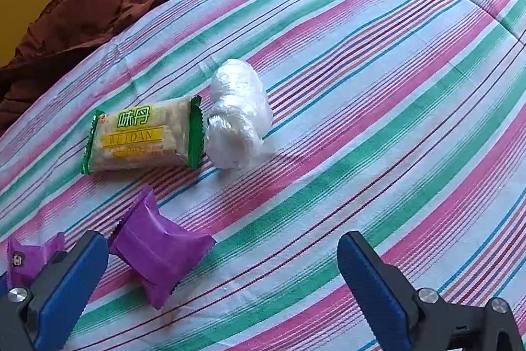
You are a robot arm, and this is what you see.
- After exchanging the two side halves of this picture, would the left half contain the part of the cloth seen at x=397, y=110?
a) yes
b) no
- a)
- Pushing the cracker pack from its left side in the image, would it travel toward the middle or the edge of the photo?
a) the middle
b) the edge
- a)
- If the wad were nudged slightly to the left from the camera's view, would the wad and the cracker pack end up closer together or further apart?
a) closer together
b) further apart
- a)
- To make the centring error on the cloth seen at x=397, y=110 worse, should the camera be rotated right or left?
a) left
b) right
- a)
